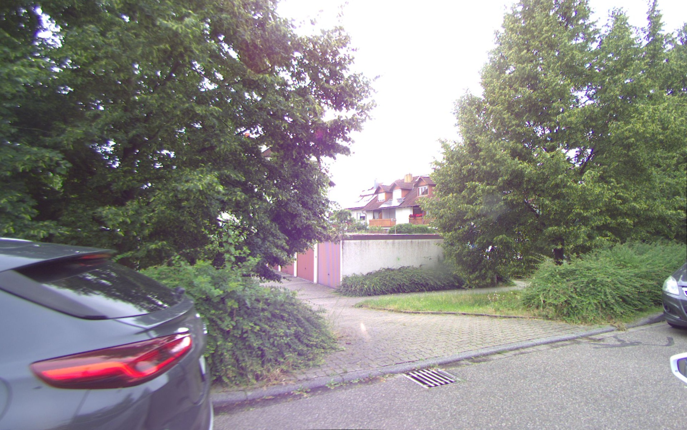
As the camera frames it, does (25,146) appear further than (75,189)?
No

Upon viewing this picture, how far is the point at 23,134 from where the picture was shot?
5044mm

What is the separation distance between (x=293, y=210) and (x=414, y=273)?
33.5 feet

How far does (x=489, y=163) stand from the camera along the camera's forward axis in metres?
10.2

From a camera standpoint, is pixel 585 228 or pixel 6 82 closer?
pixel 6 82

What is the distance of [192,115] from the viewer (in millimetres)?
4823

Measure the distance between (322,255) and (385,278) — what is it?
3554 millimetres

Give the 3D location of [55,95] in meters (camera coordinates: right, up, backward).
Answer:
(-4.32, 1.74, -5.24)

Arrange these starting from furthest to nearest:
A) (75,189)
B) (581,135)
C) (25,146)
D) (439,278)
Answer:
1. (439,278)
2. (581,135)
3. (75,189)
4. (25,146)

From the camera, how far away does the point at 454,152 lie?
1093 cm

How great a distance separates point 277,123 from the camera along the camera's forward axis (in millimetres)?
5324

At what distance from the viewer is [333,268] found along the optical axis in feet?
53.5

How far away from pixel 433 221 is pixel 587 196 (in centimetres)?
528

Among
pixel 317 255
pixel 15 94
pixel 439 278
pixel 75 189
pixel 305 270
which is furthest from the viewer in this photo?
pixel 305 270

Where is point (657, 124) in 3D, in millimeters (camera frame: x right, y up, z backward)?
(8195, 2354, -9276)

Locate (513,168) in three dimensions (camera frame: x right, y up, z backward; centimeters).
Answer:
(458, 130, -965)

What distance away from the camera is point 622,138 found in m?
8.71

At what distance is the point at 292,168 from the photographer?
24.1 ft

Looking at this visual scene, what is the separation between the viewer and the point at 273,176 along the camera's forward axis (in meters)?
7.25

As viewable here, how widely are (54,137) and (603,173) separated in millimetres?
11881

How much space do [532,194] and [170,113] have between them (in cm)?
1021

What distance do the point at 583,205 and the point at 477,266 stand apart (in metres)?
4.21

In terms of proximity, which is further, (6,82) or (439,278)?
(439,278)
